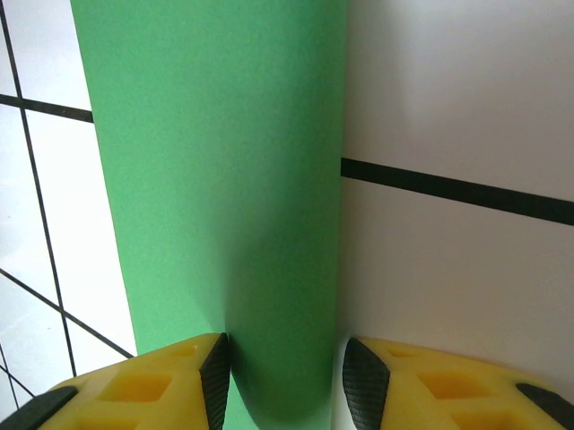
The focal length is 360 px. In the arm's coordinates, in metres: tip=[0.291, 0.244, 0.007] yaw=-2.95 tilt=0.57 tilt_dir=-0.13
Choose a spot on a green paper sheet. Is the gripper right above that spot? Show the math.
Green paper sheet: at (216, 96)
Going straight down, the gripper lands at: (294, 349)
Gap right in the image ≈ -0.016 m
Gap up in the image ≈ 0.063 m
Image right, in the arm's axes = (cos(yaw), sin(yaw)) = (cos(-2.95), sin(-2.95)) = (-0.982, -0.190)
Image up, in the arm's axes = (-sin(yaw), cos(yaw)) = (0.190, -0.982)
Move = gap right * image right + gap up * image up = -0.016 * (-0.982, -0.190) + 0.063 * (0.190, -0.982) = (0.028, -0.059) m
New position = tip + move = (0.291, 0.244) + (0.028, -0.059) = (0.319, 0.185) m
Distance to move = sqrt(0.028^2 + (-0.059)^2) = 0.065 m
Lined up (within 0.02 m)? 0.065 >= 0.02, so no
